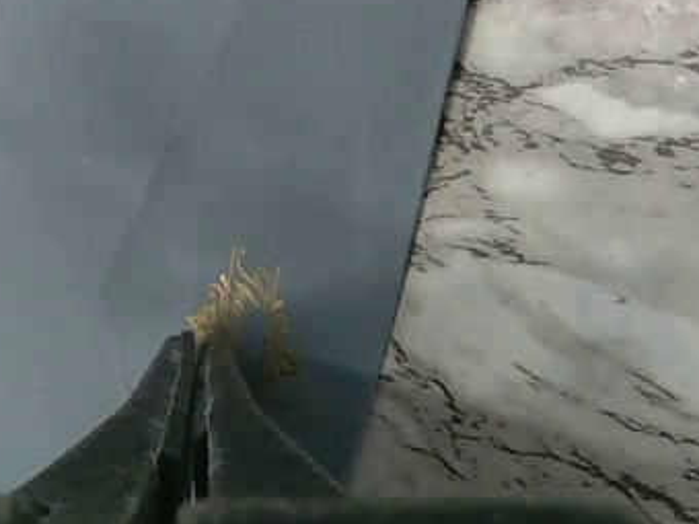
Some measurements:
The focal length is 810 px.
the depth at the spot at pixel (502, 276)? Around 12.1 cm
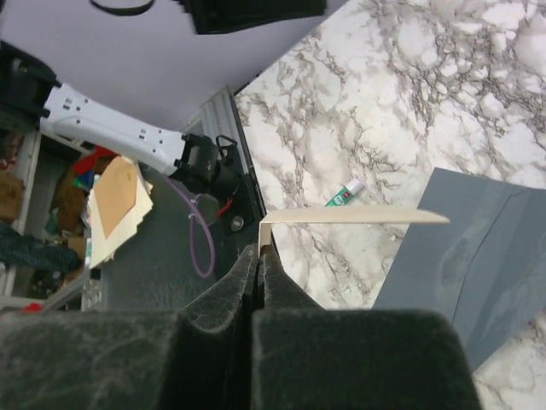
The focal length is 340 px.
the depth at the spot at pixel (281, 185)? Around 60.2 cm
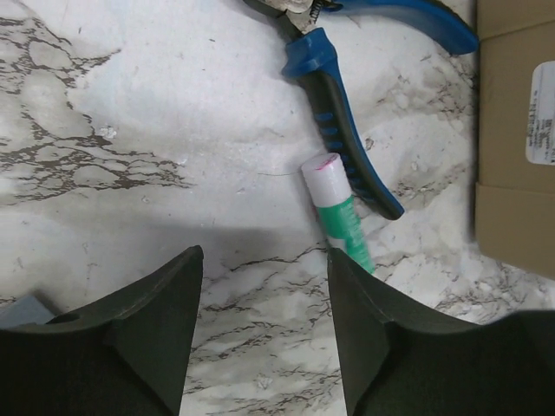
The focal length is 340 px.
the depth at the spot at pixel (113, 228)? Around 13.8 cm
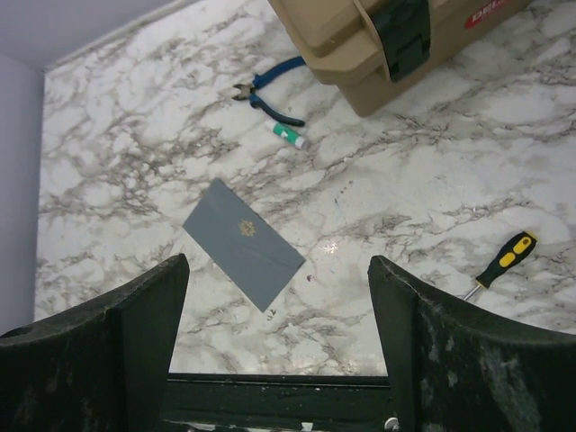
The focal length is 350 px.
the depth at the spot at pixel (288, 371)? Around 52.7 cm
